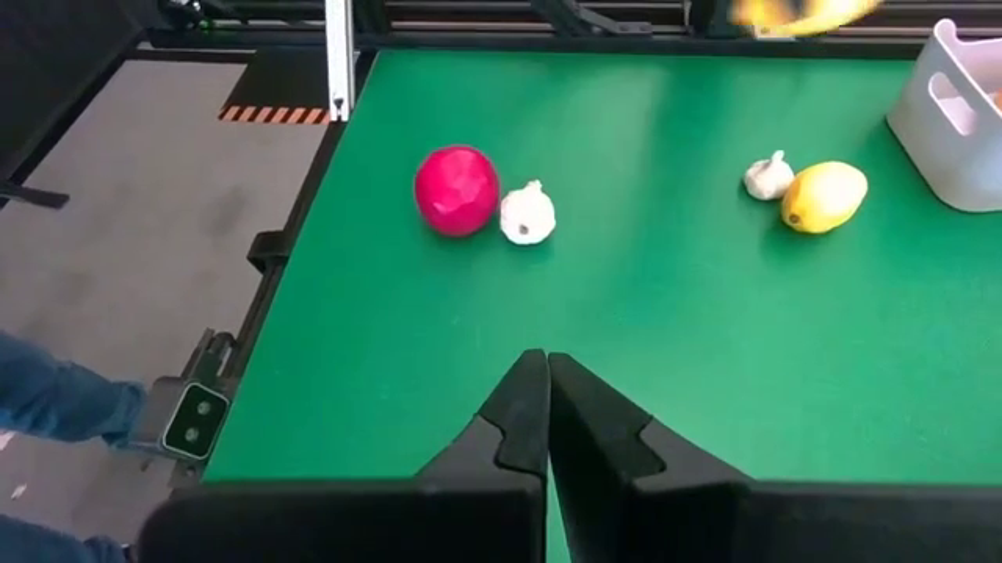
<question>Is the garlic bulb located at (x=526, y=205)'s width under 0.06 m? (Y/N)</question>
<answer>Y.</answer>
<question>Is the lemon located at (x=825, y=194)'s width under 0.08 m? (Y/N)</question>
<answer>Y.</answer>
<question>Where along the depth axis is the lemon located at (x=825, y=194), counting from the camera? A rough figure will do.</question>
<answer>37 cm.</answer>
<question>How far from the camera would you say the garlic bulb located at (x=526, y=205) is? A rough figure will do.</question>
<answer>38 cm.</answer>
